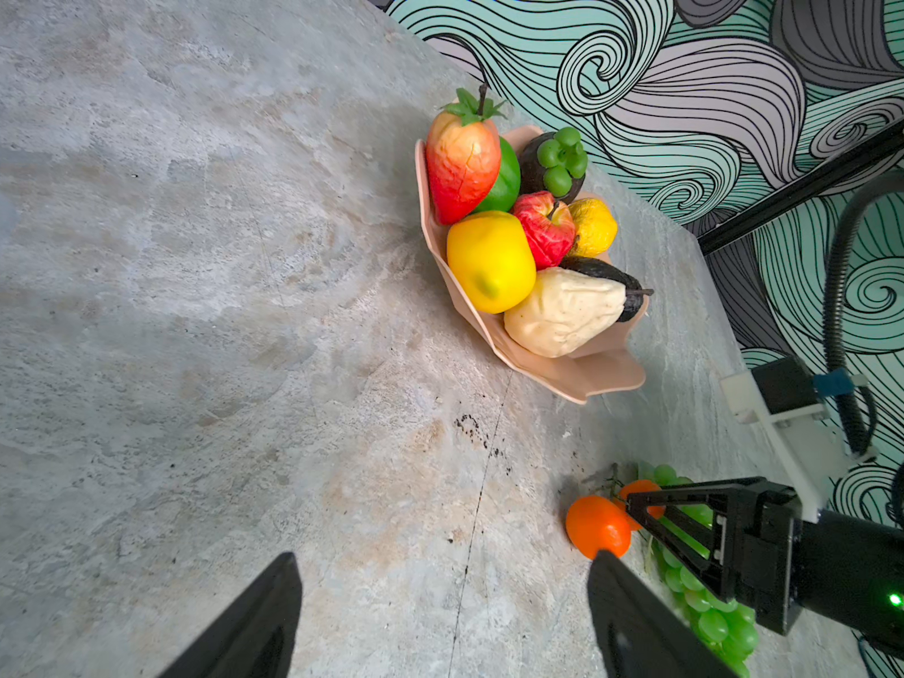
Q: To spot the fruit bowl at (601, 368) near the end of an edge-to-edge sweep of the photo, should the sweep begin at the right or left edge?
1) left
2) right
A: 1
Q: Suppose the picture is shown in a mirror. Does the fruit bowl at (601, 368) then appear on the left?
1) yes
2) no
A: 1
